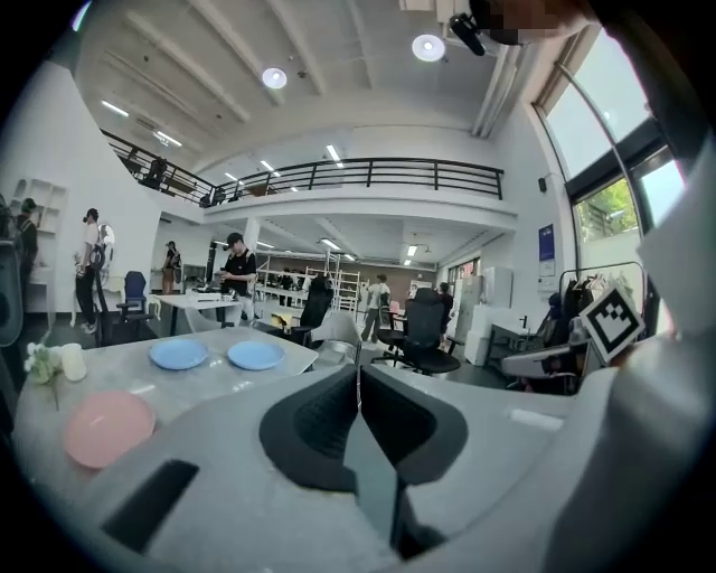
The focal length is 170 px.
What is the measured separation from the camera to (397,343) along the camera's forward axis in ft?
6.754

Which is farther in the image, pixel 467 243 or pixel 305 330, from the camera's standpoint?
pixel 467 243

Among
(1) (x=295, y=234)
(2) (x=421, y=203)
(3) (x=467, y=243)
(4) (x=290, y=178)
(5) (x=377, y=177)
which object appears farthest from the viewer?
(1) (x=295, y=234)

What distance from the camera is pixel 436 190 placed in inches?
99.55

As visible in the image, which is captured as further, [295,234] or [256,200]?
[295,234]

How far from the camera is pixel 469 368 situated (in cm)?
222.8

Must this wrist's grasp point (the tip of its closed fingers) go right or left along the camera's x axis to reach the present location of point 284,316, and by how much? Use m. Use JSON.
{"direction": "left", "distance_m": 0.892}

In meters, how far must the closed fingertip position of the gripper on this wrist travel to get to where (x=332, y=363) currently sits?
1.278

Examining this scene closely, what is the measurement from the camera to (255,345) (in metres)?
0.740

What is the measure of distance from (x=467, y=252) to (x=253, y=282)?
5.250 m

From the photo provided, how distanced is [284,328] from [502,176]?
15.259 feet

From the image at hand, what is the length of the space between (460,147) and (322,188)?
3204mm

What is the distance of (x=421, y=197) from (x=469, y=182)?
4.057 feet

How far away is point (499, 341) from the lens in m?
2.182

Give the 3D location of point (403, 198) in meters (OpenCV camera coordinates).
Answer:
(0.761, -1.391, 2.652)

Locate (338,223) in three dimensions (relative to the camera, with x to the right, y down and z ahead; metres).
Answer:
(-0.535, -1.537, 4.374)

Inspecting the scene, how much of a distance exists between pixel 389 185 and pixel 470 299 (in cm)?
287.1

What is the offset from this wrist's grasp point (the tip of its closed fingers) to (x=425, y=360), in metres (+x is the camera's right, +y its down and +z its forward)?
(0.658, 0.744, 1.406)

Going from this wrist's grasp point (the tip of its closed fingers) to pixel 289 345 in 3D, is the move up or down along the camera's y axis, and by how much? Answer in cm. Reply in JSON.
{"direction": "down", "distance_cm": 31.6}

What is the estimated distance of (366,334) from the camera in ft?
12.846

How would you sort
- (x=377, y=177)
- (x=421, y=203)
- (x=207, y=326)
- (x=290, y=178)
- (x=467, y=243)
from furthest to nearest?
(x=467, y=243), (x=290, y=178), (x=377, y=177), (x=421, y=203), (x=207, y=326)

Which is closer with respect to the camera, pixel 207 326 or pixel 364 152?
pixel 207 326

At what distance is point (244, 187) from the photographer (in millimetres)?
4105

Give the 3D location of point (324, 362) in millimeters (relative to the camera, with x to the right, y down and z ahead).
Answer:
(-262, 642, 1238)

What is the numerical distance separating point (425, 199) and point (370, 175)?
1.260 metres

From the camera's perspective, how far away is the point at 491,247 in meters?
3.180

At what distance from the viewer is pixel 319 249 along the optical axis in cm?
624.5
